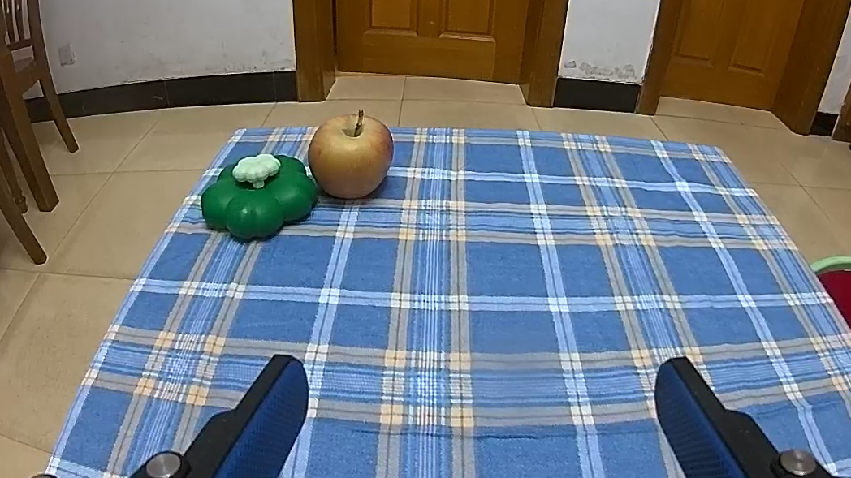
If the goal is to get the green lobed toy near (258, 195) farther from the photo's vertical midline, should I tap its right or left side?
Right

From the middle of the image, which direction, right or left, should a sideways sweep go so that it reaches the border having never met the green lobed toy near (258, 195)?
Right

